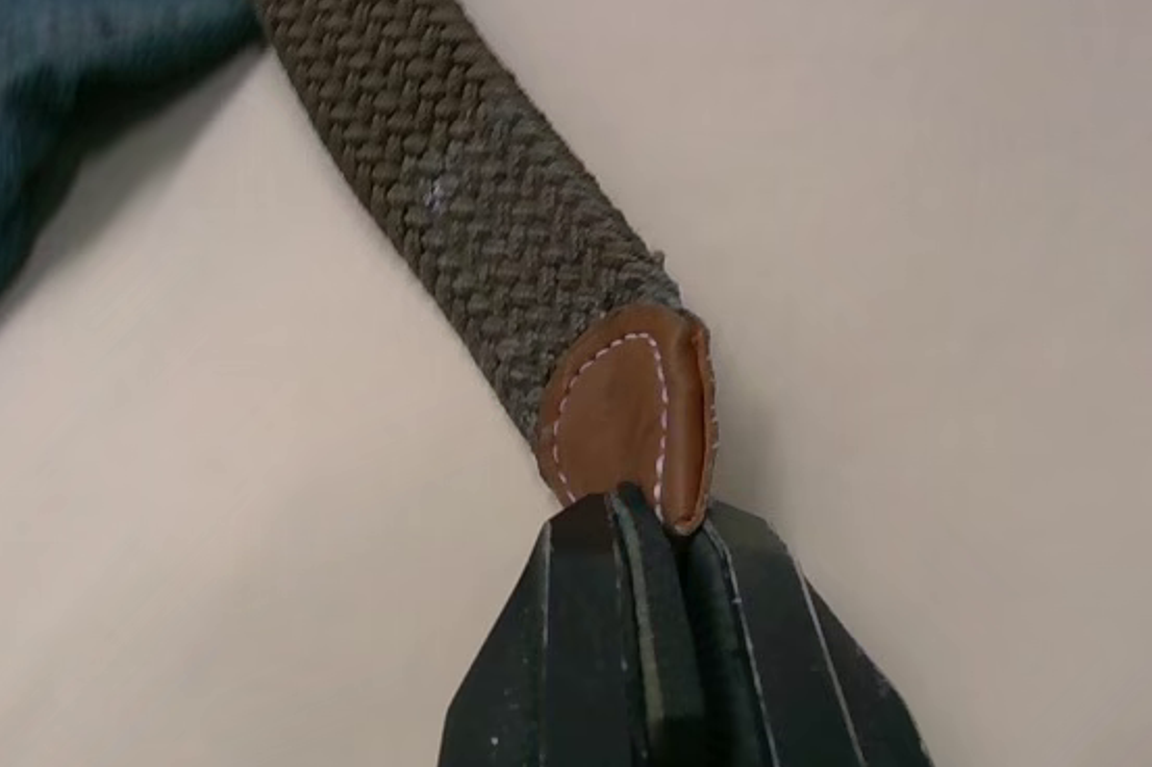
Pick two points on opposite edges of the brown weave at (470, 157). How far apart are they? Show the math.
Real size ≈ 3.4 cm
Edges: (378, 222), (539, 110)
Size in pixels = √((539 − 378)² + (222 − 110)²) = 196 px
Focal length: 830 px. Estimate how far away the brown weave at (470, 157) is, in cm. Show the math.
Distance from the camera = focal length × real size ÷ size in pixels = 830 × 3.4 ÷ 196 = 14.4 cm
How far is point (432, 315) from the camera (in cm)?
14.6
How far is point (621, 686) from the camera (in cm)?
6.1
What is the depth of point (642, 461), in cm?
9.2
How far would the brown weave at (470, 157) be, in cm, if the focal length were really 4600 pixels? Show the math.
Distance from the camera = focal length × real size ÷ size in pixels = 4600 × 3.4 ÷ 196 = 79.8 cm
